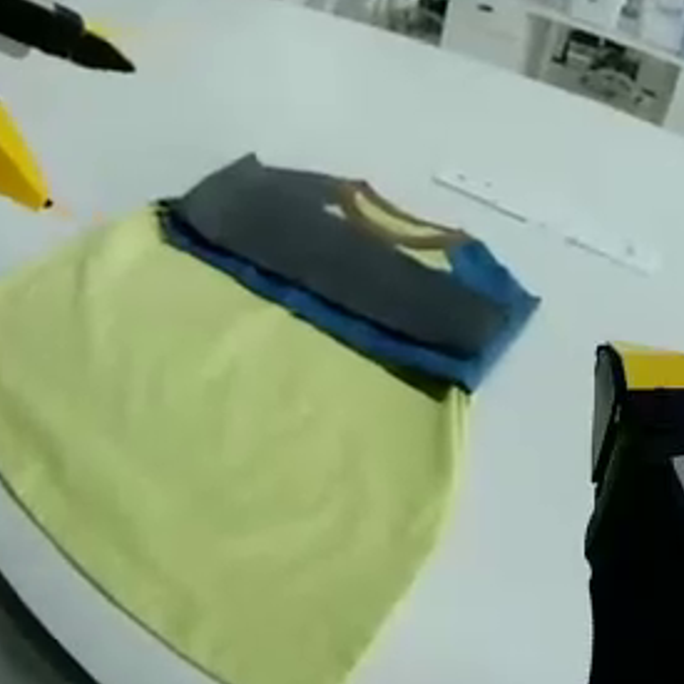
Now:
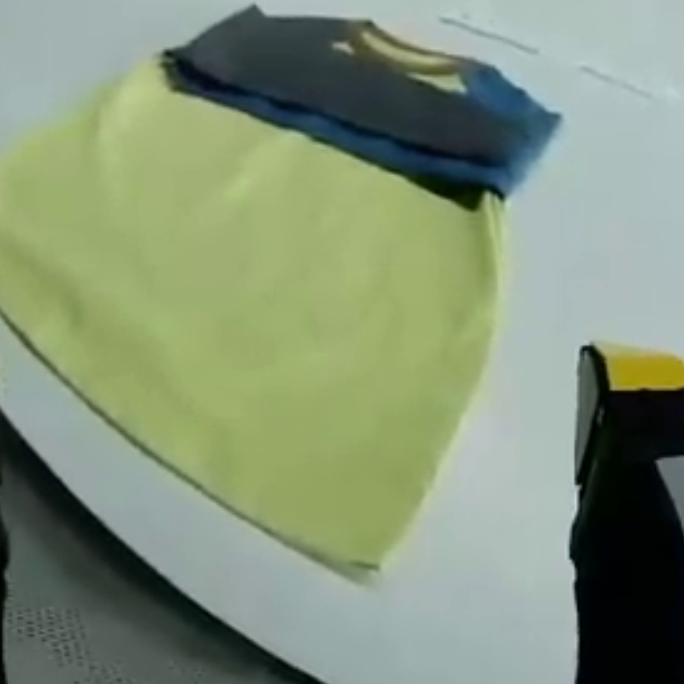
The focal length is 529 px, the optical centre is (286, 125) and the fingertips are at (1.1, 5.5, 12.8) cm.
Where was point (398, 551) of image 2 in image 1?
out of view
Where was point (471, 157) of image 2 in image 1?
[444, 348]
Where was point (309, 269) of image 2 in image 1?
[277, 453]
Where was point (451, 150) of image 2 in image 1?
[426, 338]
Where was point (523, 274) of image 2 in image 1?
[479, 467]
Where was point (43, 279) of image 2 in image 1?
[26, 426]
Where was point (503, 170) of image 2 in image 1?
[474, 363]
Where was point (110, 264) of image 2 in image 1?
[90, 424]
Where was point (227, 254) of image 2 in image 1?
[202, 429]
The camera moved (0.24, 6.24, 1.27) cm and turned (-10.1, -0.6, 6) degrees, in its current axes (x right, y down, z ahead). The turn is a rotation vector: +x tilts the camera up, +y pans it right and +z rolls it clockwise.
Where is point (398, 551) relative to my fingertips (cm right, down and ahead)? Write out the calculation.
Match in image 1: out of view, so can't triangulate
Depth by eye ~ 15.7 cm
Right of the camera ~ 4.5 cm
Down from the camera ~ 17.1 cm
From the fingertips = (right, down, depth) - fingertips = (4.5, 17.1, 15.7) - (1.1, 5.5, 12.8) = (3.4, 11.6, 2.9) cm
Between the fingers? no
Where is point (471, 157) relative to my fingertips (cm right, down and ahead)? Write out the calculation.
Match in image 1: (444, 348)
Lens distortion: too large to triangulate
Depth by eye ~ 35.5 cm
Right of the camera ~ 13.0 cm
Down from the camera ~ 2.3 cm
From the fingertips = (right, down, depth) - fingertips = (13.0, 2.3, 35.5) - (1.1, 5.5, 12.8) = (11.9, -3.2, 22.7) cm
Between the fingers? no
